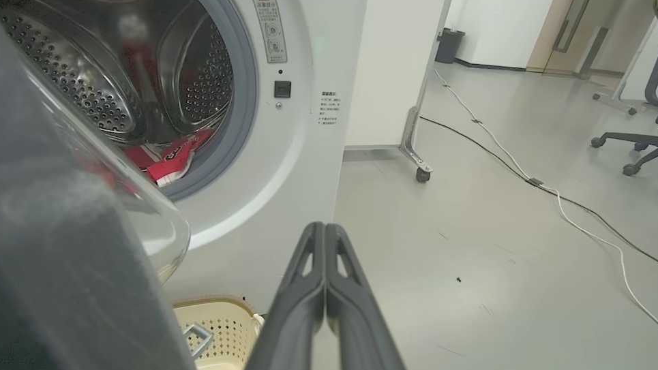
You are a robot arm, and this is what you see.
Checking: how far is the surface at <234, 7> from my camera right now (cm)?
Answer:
Roughly 37.2 cm.
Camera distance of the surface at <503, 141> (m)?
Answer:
Roughly 1.722 m.
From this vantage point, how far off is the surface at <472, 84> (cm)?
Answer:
Roughly 268.5 cm.
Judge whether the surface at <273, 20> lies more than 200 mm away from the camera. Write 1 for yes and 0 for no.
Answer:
1
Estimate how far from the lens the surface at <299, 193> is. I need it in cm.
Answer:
Roughly 52.7 cm.
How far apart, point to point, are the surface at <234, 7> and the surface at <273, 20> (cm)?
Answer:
Roughly 4.4 cm.
